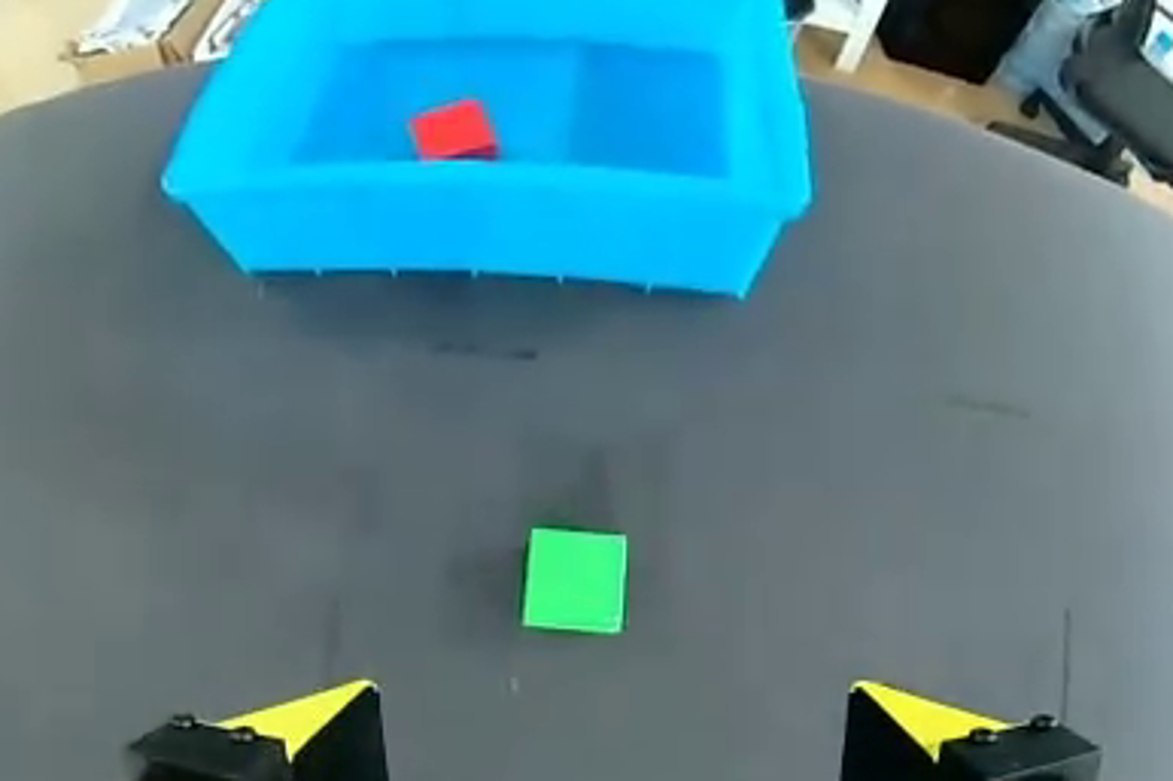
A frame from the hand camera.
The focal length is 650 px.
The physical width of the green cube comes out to 0.030 m.
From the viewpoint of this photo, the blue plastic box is 0.200 m away.
